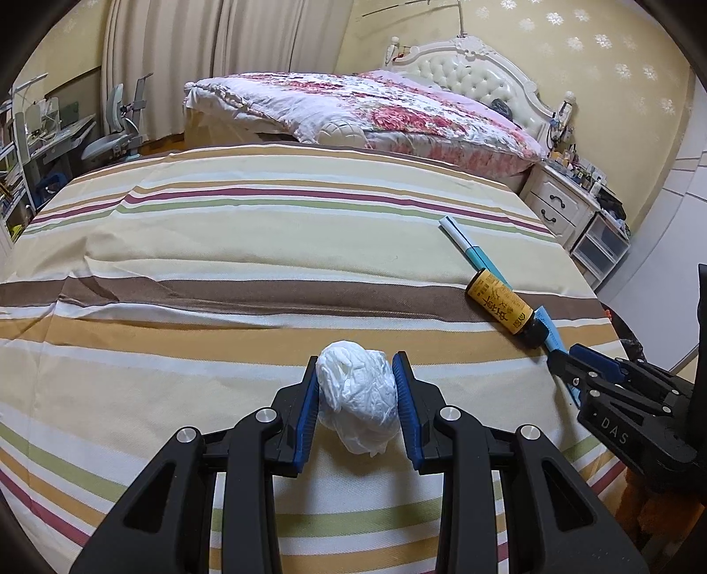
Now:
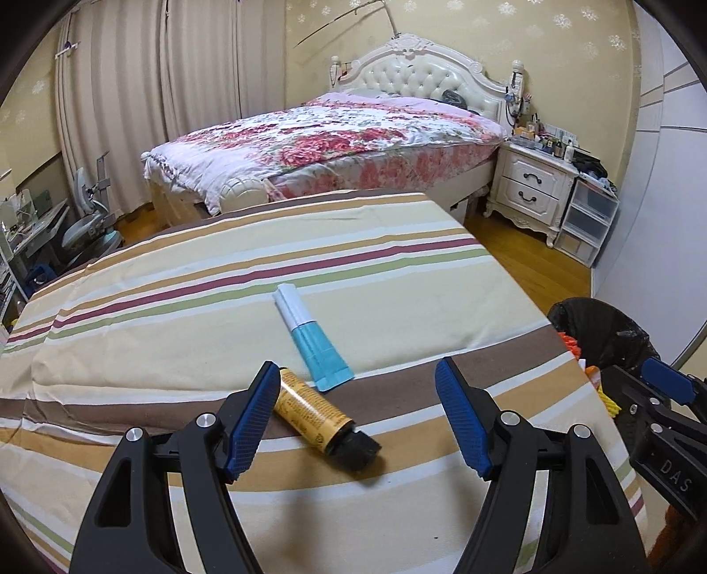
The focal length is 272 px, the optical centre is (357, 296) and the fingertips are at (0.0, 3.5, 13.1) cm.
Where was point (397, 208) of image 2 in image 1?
[493, 191]
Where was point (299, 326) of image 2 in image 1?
[472, 247]
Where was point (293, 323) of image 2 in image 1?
[467, 244]
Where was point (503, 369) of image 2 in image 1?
[578, 313]
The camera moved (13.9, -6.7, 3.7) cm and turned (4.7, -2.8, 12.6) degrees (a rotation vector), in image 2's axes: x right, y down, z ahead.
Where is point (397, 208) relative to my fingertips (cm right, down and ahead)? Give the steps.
Match in image 1: (493, 191)
Lens distortion: too large to triangulate
Depth by eye ~ 31.4 cm
Right of the camera ~ 4.9 cm
Down from the camera ~ -10.7 cm
From the fingertips = (right, down, depth) - fingertips = (4.9, -10.7, 31.4) - (0.0, 3.5, 13.1) = (4.9, -14.2, 18.3) cm
Between the fingers? no
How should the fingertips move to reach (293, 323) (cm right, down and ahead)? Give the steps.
Match in image 1: (467, 244)
Lens distortion: small
Without the rotation = (467, 244) rotated by (-4.7, 2.8, -12.6) degrees = (469, 242)
Shift in x = 469 - 293 = 176 px
Pixels from centre = 469 - 357 = 112 px
Depth = (focal length * move right - pixels from centre * move ahead) / shift = (272 * 13.9 - 112 * 3.7) / 176 = (3780.8 - 414.4) / 176 = 3366.4 / 176 = 19.1 cm
Right of the camera = (x - centre x) * depth / focal length = (293 - 357) * 19.1 / 272 = -4.5 cm
Down from the camera = (y - centre y) * depth / focal length = (323 - 296) * 19.1 / 272 = 1.9 cm
From the fingertips = (right, down, depth) - fingertips = (-4.5, 1.9, 19.1) - (0.0, 3.5, 13.1) = (-4.5, -1.6, 6.0) cm
Between the fingers? no
